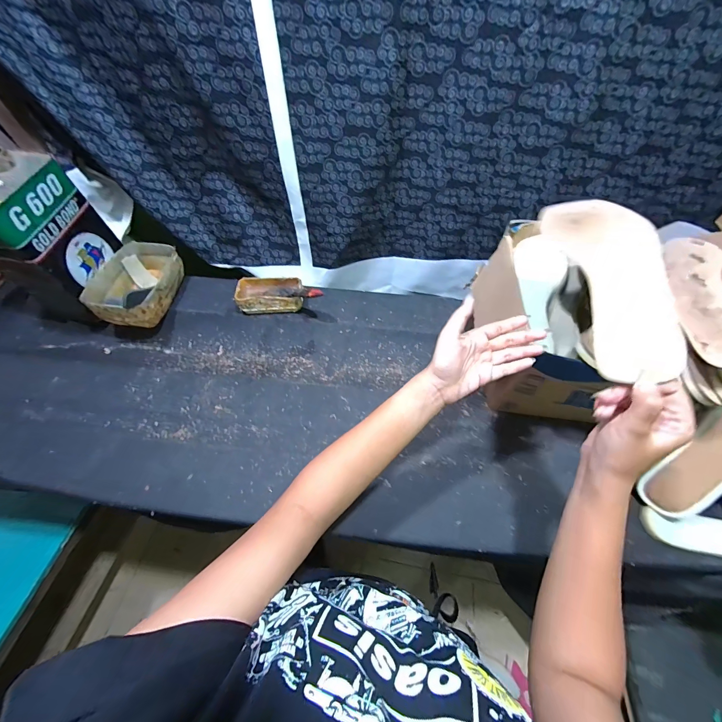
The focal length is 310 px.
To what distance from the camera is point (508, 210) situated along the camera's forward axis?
0.68m

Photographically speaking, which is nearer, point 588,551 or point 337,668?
point 337,668

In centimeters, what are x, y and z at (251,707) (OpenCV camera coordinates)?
(-6.2, 19.5, 17.7)

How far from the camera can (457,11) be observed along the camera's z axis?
0.46m

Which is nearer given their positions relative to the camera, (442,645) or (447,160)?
(442,645)

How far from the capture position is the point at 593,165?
1.931ft

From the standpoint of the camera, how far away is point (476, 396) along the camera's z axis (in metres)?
0.55

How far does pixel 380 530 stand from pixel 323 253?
590mm

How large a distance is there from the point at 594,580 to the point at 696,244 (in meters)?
0.44

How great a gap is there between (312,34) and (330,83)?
62mm

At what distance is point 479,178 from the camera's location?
24.91 inches

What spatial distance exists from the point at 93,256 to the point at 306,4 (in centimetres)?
54.8

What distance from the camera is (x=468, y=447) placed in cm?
49.9

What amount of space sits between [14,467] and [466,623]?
1.26 m

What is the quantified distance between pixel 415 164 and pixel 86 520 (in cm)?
101.8

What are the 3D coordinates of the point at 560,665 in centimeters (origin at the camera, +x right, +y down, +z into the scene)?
(17.7, 27.0, 27.8)

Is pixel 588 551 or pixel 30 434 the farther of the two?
pixel 30 434

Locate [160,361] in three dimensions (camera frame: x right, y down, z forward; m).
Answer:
(-0.390, 0.001, 0.610)

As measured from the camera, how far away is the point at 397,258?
2.687 feet

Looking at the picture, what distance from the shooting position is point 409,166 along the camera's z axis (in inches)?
24.81

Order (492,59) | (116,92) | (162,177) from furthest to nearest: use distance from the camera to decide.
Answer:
(162,177)
(116,92)
(492,59)

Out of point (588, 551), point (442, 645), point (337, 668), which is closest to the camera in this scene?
point (337, 668)

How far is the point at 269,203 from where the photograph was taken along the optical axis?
687 mm
